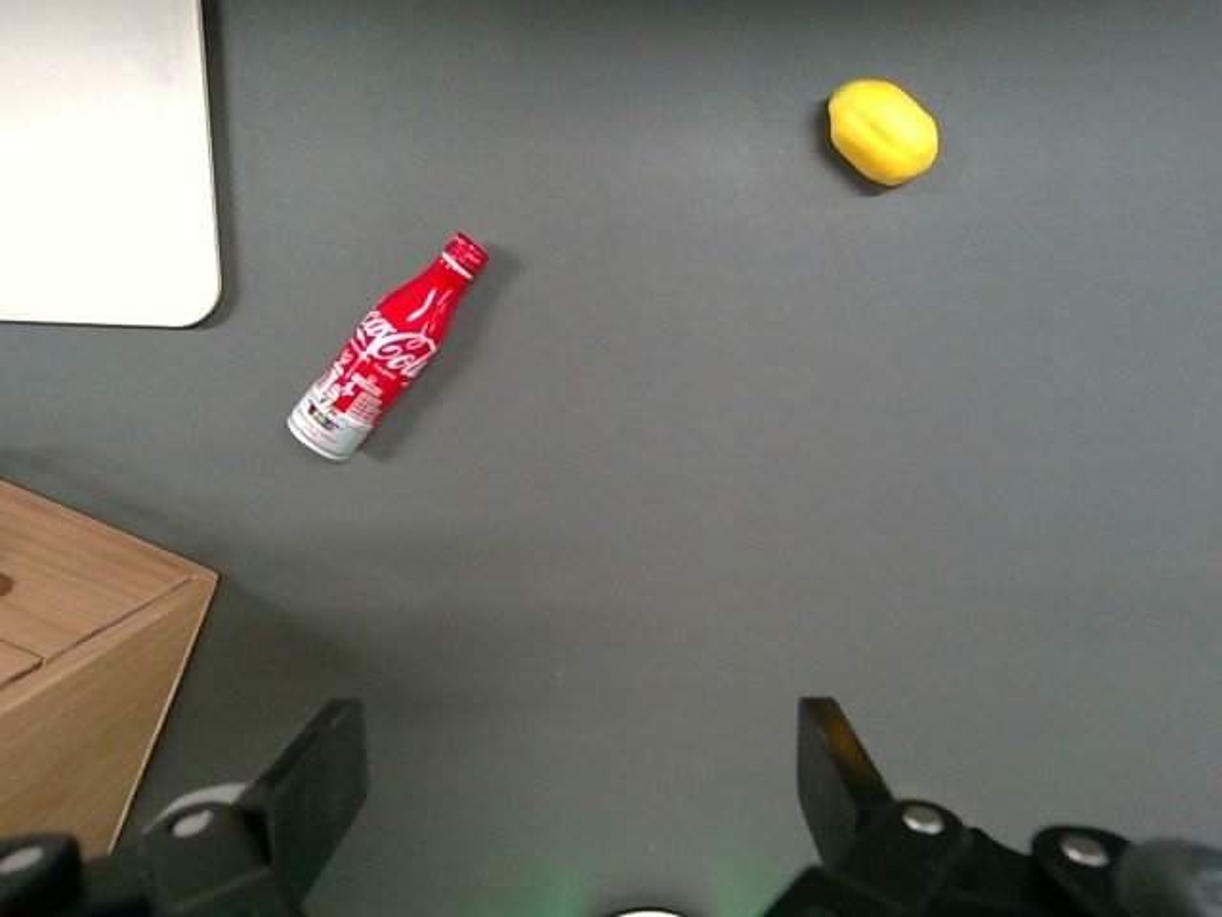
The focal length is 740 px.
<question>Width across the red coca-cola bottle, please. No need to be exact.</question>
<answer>Around 52 mm, I'd say.</answer>
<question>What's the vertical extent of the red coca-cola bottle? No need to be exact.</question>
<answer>Its top is 50 mm up.</answer>
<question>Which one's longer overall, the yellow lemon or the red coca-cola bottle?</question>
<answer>Larger one: the red coca-cola bottle.</answer>
